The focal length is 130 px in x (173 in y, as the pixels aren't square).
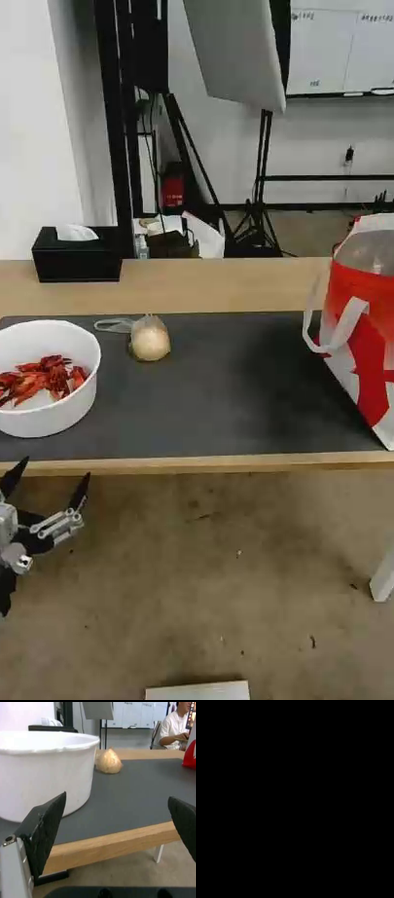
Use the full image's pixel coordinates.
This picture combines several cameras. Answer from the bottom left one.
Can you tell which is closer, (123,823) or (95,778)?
(123,823)

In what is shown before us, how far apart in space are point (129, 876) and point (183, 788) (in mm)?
896

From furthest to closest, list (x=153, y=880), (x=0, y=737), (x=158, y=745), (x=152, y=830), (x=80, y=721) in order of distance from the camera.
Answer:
(x=80, y=721)
(x=158, y=745)
(x=153, y=880)
(x=0, y=737)
(x=152, y=830)

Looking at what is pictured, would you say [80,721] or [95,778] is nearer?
[95,778]

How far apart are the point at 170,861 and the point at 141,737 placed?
2.483 metres

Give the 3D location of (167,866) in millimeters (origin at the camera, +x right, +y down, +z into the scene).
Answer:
(637, 460, 1174)

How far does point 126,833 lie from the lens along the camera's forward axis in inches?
8.38

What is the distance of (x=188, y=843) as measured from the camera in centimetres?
9.7

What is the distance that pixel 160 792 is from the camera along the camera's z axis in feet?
1.126

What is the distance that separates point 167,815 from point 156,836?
61mm

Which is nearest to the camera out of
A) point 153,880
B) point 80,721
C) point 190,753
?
point 190,753

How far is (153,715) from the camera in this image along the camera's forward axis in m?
2.864

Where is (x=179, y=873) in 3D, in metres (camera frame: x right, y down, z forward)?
(0.725, 0.486, 1.121)

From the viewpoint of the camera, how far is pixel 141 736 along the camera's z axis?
3105 millimetres

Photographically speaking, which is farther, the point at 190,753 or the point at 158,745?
the point at 158,745

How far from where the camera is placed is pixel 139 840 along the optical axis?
0.208 meters

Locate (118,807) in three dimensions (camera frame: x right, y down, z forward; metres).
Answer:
(0.043, 0.013, 0.280)

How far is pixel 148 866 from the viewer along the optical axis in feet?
3.873

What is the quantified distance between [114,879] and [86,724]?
7.856 ft

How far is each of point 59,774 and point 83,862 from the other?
0.104m

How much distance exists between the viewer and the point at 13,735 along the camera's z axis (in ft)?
1.022

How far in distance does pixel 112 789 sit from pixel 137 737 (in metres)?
3.067

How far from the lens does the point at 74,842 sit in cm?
19.4
